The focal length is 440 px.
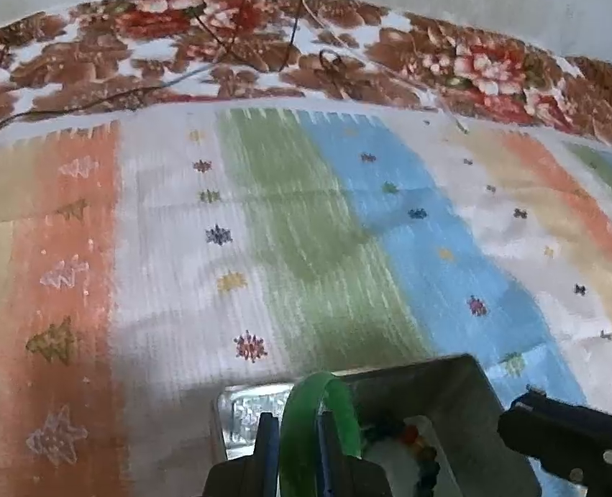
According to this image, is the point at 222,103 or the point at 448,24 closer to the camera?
the point at 222,103

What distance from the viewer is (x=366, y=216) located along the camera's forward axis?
1.355 feet

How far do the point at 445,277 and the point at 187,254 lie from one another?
214 millimetres

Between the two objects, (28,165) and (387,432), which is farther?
(28,165)

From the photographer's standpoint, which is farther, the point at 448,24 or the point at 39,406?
the point at 448,24

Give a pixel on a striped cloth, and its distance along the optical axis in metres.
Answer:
(288, 220), 0.392 metres

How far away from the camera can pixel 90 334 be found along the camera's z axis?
10.54 inches

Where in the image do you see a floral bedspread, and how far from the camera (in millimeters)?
[216,47], 689 millimeters

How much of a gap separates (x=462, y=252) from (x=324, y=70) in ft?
1.480

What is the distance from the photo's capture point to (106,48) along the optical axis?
63.5 cm

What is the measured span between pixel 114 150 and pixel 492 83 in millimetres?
725

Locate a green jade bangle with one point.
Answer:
[307,421]

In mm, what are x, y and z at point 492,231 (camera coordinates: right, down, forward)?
(193, -22, 432)

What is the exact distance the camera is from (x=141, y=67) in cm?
60.7

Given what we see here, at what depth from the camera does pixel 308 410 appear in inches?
4.47

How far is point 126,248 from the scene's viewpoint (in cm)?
33.4

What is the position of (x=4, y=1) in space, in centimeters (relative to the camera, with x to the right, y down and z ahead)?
(-61.6, -55.9, 66.5)

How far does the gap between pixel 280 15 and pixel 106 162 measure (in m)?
0.542

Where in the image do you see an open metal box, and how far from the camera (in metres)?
[440, 391], 0.238 metres

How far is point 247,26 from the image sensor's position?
76.4cm

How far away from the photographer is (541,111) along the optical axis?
0.805 metres
